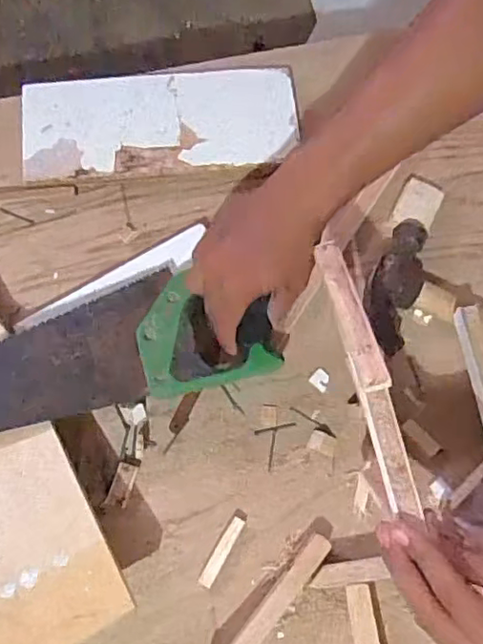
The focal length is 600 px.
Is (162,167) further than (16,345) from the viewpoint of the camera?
Yes

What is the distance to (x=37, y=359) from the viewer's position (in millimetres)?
516

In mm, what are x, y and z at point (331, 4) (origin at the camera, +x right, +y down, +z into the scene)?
(222, -785, 1521)

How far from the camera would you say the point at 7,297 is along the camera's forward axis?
584 mm

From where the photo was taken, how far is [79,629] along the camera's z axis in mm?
433

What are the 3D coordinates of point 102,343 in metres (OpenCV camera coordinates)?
(-0.122, 0.019, 0.527)

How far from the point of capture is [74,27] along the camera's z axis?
5.179 ft

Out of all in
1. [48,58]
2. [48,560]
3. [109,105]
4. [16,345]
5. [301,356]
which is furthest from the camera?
[48,58]

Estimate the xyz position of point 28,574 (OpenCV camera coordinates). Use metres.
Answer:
(-0.163, 0.193, 0.452)

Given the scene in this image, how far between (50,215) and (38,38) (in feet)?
3.856

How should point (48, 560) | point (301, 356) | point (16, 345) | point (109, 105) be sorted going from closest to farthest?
point (48, 560) < point (16, 345) < point (301, 356) < point (109, 105)

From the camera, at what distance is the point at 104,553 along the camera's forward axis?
0.462 metres

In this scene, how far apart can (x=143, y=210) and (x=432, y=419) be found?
1.159 feet

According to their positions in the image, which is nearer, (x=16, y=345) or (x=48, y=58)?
(x=16, y=345)

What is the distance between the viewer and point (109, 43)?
1.611 m

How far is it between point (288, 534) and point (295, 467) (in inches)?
2.31

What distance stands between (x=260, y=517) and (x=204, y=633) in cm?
10.6

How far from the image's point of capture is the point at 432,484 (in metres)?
0.546

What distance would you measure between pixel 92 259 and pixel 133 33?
4.063ft

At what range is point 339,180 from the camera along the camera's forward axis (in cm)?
46.0

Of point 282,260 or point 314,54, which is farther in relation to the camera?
point 314,54

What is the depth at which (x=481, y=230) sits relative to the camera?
62.8 centimetres

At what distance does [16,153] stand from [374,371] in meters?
0.454
